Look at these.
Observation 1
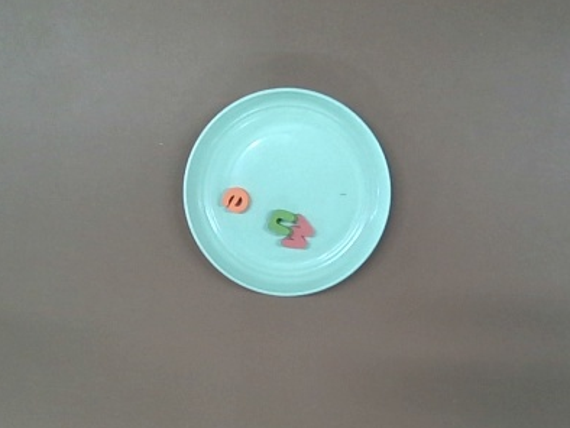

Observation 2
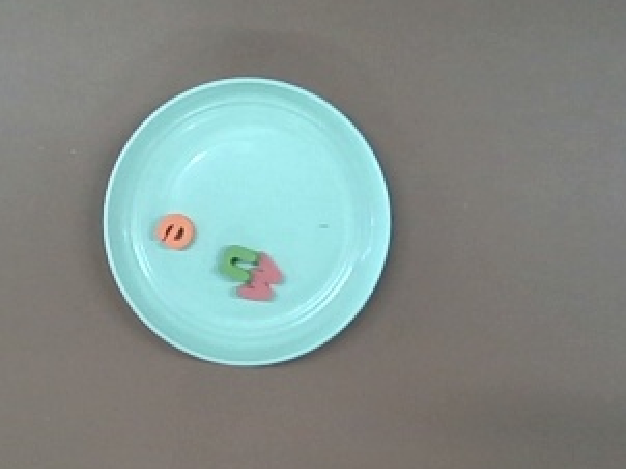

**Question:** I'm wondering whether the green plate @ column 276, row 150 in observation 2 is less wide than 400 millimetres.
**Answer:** Yes

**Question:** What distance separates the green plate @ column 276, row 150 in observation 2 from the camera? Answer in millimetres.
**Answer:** 566

